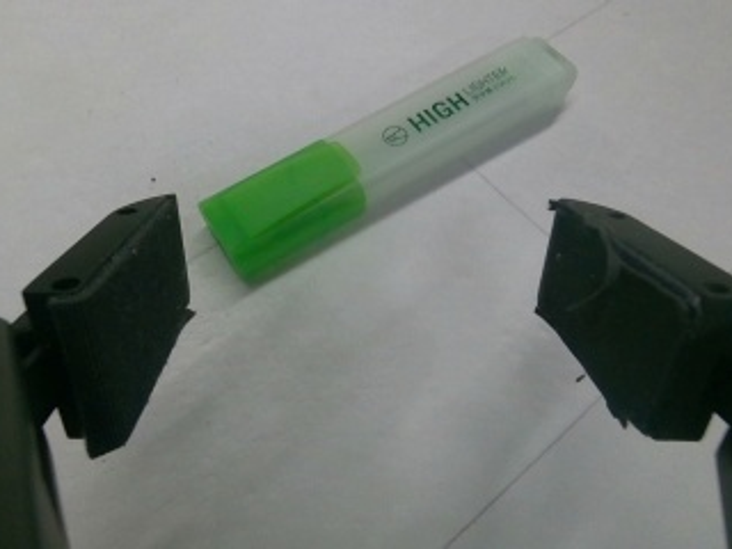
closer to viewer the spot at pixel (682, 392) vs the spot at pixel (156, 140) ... spot at pixel (682, 392)
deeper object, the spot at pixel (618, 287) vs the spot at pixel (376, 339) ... spot at pixel (376, 339)
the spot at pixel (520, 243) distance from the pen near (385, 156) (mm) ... 45
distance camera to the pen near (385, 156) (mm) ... 137
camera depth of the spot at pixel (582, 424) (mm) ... 120
